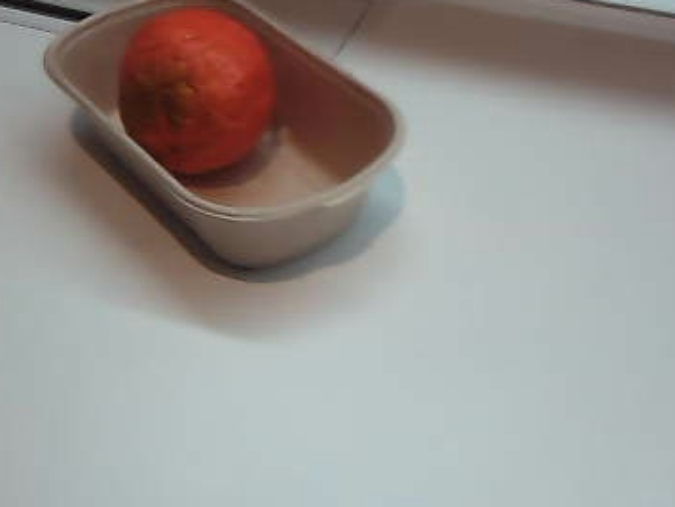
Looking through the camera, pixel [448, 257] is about 39.5 cm away.
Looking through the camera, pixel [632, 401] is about 33.9 cm away.
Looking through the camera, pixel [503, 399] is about 33.7 cm away.
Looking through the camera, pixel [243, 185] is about 42.7 cm away.
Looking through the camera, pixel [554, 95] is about 49.1 cm away.
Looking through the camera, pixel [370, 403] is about 33.4 cm away.
